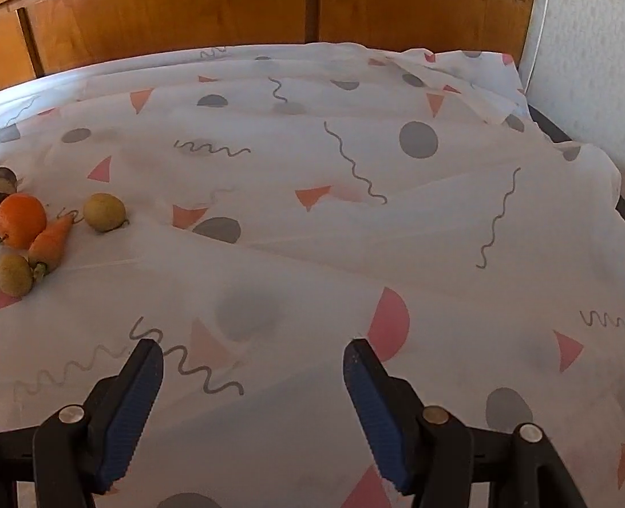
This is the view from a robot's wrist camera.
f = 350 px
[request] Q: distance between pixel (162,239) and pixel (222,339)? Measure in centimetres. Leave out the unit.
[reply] 7.8
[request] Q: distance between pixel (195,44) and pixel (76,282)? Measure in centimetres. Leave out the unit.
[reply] 35.7
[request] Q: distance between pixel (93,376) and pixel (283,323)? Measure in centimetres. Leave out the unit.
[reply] 9.7
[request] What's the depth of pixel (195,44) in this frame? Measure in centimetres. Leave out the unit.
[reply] 37.9
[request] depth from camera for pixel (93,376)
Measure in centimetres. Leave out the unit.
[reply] 13.6
